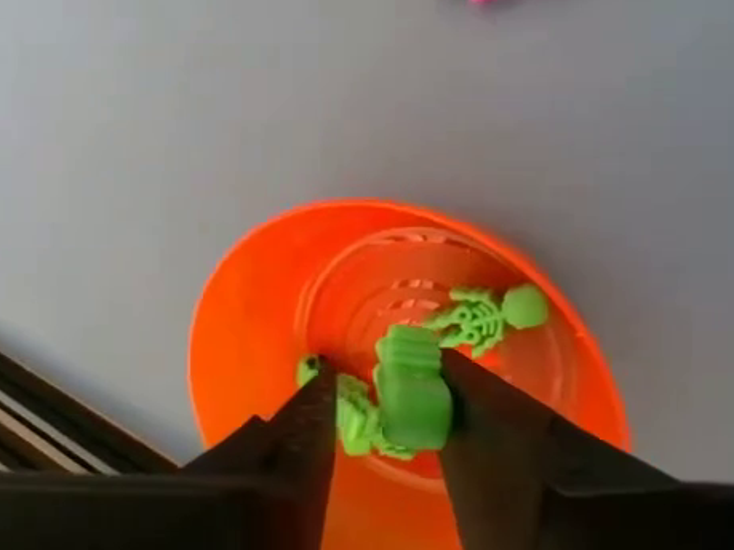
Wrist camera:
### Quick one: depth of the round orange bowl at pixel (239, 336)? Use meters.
Close to 0.162 m.

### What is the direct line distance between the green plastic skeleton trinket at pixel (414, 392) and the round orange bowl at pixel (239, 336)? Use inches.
Best guess: 3.4 in.

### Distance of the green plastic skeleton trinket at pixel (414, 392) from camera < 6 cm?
nope

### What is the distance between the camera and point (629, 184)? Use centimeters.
Close to 13.6 cm.

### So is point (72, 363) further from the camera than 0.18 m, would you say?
yep

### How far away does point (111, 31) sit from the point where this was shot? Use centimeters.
Approximately 18.6 cm.

